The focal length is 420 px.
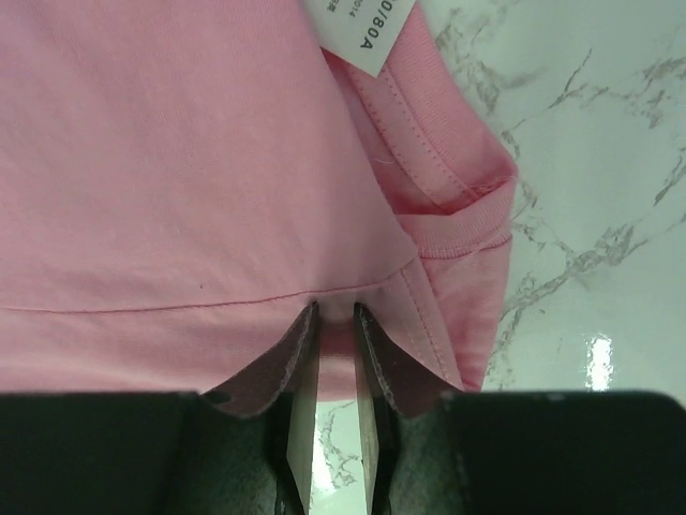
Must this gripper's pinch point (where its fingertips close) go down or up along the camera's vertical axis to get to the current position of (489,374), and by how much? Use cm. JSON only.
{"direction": "down", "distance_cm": 2.4}

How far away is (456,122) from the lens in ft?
0.391

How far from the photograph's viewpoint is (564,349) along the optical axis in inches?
6.09

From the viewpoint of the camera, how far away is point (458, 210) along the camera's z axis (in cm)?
12.8

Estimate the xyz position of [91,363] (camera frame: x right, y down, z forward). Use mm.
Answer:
(-94, 39, 157)

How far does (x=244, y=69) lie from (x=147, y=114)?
3.3cm

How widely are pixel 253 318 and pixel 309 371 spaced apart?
5.4 centimetres

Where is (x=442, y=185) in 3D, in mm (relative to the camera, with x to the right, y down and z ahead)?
(30, -22, 126)

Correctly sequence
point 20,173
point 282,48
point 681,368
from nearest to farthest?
1. point 282,48
2. point 20,173
3. point 681,368

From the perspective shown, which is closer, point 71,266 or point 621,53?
point 621,53

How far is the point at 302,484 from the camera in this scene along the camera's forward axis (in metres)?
0.085

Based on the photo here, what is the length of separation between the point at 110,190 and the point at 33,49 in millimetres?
43

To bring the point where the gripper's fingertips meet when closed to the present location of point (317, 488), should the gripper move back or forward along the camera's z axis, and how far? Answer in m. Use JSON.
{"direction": "forward", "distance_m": 0.045}

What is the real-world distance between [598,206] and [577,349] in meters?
0.055

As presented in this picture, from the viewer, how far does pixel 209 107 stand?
12.1cm

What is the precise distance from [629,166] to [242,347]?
0.141m

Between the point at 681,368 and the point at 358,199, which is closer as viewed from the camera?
the point at 358,199

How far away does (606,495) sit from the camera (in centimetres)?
3.0

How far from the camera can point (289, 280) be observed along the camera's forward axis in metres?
0.142

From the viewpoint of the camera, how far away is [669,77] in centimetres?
11.6

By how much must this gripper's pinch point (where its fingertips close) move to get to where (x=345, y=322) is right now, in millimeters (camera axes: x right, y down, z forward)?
(4, 1, -3)

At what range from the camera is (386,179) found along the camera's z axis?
0.128 m

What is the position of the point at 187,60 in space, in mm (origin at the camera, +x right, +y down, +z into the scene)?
(-43, -55, 116)

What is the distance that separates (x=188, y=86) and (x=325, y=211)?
5.3cm

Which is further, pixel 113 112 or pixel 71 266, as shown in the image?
pixel 71 266

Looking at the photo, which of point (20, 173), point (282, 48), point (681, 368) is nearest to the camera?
point (282, 48)

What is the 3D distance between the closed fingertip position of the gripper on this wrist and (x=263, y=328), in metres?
0.027
